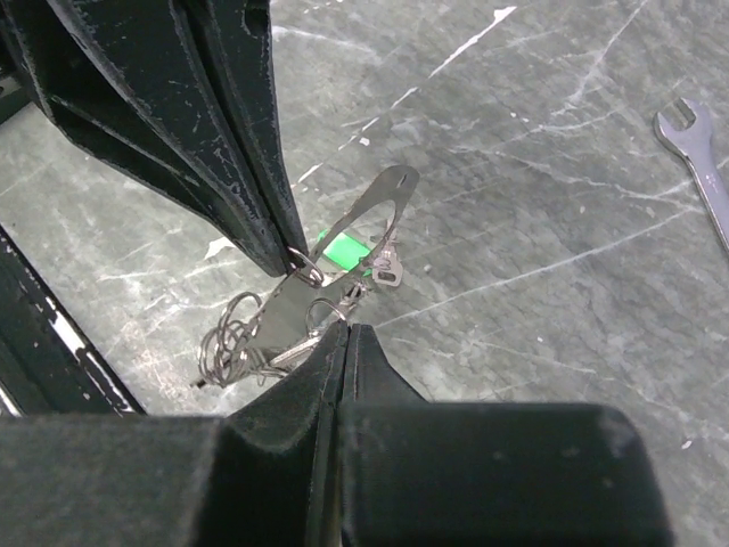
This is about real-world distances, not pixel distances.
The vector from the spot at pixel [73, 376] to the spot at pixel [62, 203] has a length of 13.2 cm.
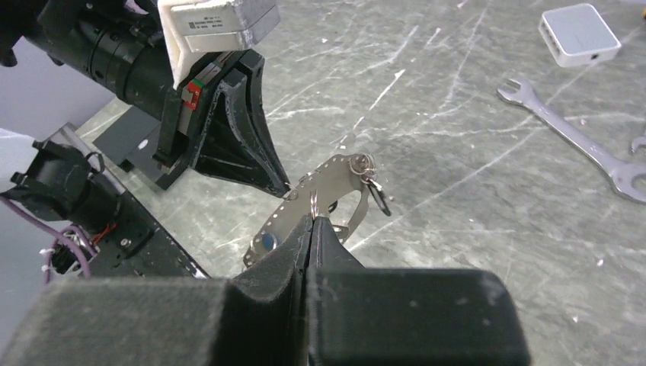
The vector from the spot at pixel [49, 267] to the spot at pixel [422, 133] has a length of 59.0 cm.
